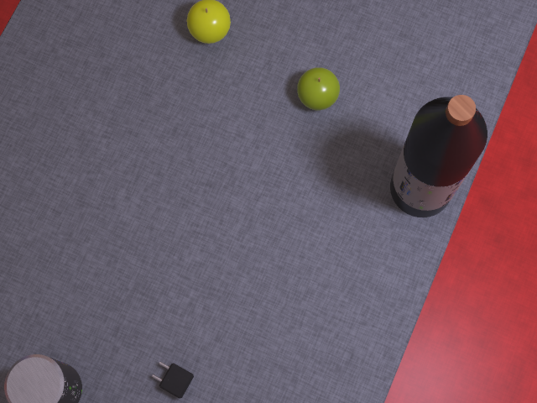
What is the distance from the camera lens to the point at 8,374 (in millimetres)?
1114

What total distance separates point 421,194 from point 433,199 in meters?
0.021

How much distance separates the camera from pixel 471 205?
1987 mm

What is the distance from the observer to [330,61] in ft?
4.370

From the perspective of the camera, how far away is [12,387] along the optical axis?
43.67 inches

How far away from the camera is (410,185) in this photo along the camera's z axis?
3.797 feet

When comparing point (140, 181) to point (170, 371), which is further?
point (140, 181)

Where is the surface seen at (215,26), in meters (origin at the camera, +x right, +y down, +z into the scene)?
(-0.076, -0.250, 1.295)

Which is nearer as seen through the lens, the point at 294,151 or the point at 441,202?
the point at 441,202

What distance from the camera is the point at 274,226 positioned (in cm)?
126.9

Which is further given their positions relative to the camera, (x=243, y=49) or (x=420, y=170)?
(x=243, y=49)

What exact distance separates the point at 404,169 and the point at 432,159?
0.106 meters

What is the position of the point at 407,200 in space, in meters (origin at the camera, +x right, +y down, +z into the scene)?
(0.186, -0.002, 1.216)

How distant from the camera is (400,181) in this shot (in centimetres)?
118.9

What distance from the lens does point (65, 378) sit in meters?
1.121

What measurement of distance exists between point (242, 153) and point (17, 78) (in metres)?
0.354

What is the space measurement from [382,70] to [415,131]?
29.9 cm
